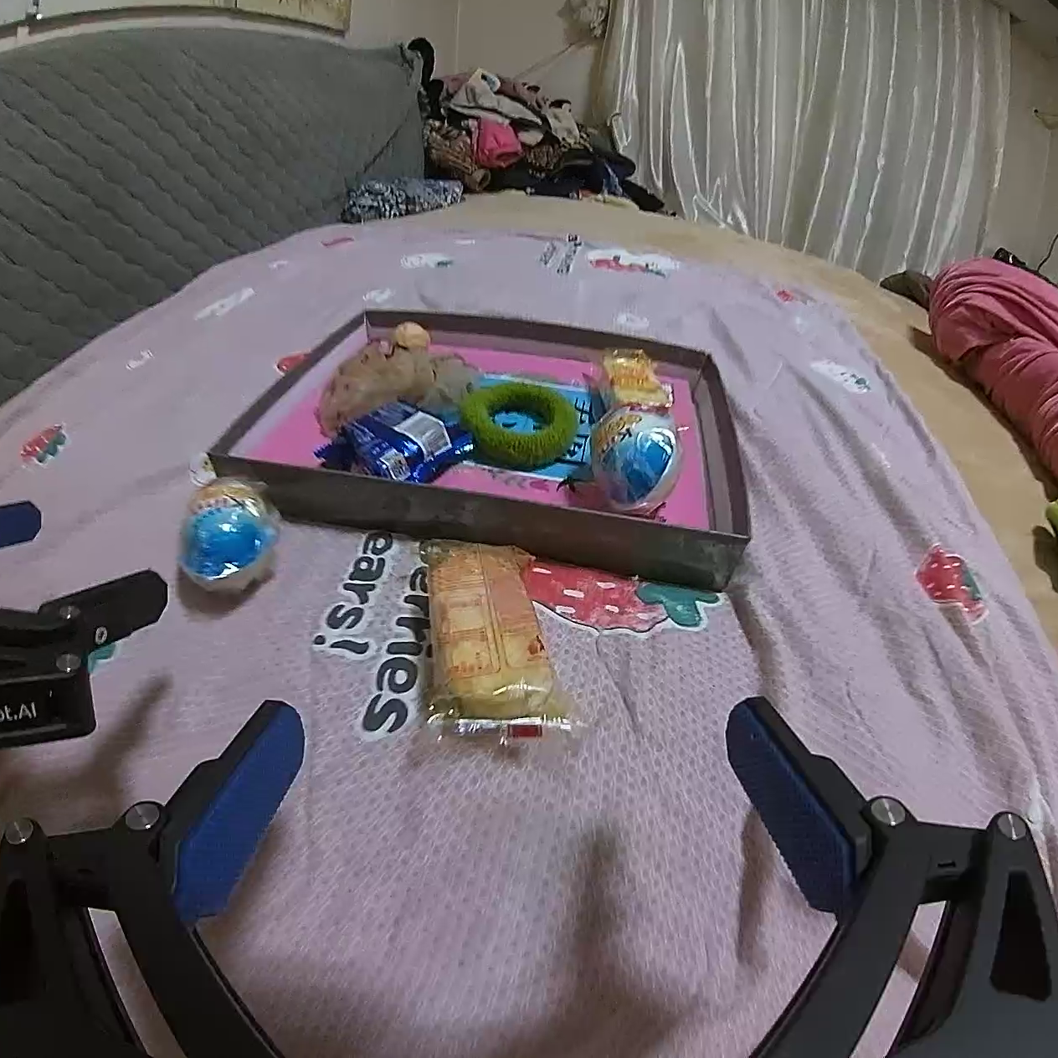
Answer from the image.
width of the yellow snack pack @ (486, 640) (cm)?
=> 4.2 centimetres
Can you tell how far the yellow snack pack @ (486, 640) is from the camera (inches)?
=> 7.1 inches
